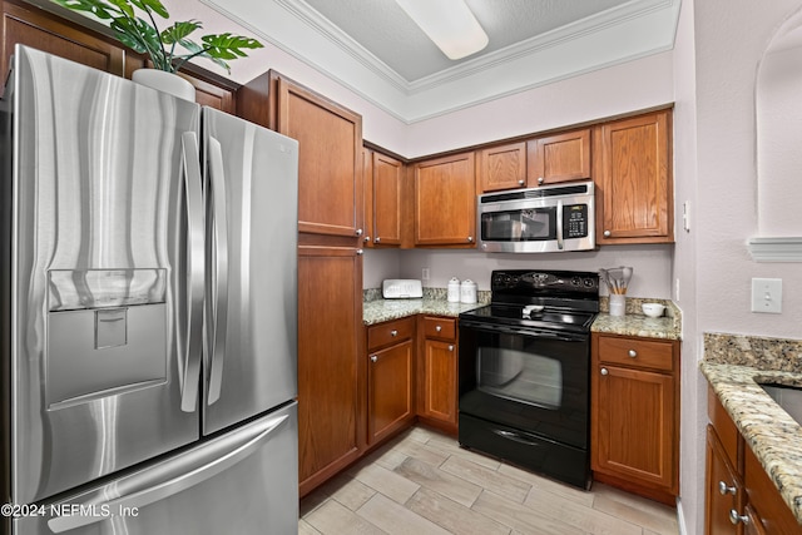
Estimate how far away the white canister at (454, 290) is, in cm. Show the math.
Edge pixels: (454, 277), (453, 302)
Actual span ≈ 22.7 cm
Apparent span = √((454 - 453)² + (302 - 277)²) = 25 px
Focal length ≈ 350 px
Distance = focal length × actual span / apparent span = 350 × 22.7 / 25 = 317.8 cm
